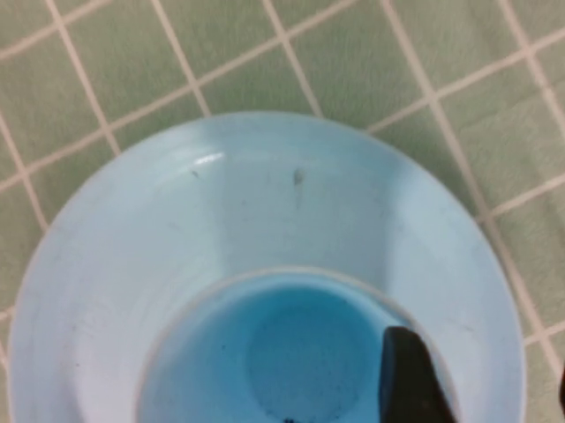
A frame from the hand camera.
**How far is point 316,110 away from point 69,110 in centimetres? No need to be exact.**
about 10 centimeters

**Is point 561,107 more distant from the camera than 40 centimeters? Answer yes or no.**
no

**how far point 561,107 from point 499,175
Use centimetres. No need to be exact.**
about 3 centimeters

